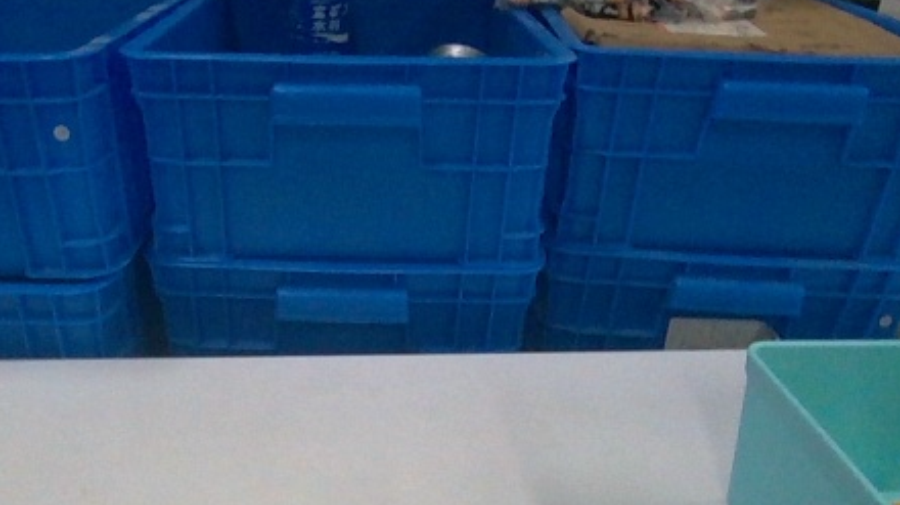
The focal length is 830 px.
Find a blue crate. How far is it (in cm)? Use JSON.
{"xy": [391, 154], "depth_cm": 58.9}
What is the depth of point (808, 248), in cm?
65.4
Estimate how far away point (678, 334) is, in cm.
69.8
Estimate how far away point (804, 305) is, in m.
0.671
